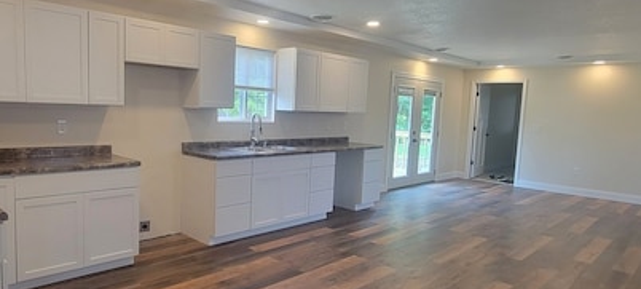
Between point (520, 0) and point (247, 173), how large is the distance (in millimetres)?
2855

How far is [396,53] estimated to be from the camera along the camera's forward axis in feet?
23.0

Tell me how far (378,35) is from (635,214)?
14.2ft

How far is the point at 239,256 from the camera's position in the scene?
3846mm

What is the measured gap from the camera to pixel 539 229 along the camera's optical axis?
551 centimetres

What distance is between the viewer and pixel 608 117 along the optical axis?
7684mm

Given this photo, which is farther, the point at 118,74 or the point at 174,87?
the point at 174,87

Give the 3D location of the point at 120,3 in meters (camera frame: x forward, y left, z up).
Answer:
(3.65, 1.74, 1.21)

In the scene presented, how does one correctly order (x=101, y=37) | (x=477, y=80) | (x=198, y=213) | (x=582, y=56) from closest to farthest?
1. (x=101, y=37)
2. (x=198, y=213)
3. (x=582, y=56)
4. (x=477, y=80)

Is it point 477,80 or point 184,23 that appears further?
point 477,80

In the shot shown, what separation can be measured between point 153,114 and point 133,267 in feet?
4.69

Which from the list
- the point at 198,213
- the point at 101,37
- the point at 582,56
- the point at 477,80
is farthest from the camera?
the point at 477,80

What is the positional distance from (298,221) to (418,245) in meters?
1.30

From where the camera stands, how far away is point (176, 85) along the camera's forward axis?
4172mm

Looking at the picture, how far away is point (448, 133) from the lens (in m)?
8.88

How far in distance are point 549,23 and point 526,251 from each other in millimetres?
2357

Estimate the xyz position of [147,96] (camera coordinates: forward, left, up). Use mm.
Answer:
(3944, 1618, 446)

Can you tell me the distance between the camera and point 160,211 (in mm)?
4147

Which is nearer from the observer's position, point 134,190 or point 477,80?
point 134,190

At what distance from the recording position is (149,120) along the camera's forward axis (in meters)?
3.98

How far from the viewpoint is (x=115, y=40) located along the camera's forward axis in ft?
11.1

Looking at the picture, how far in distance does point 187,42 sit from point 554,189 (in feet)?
22.8

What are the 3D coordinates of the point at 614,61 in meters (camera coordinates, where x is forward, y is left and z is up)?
(7.46, -4.49, 1.28)
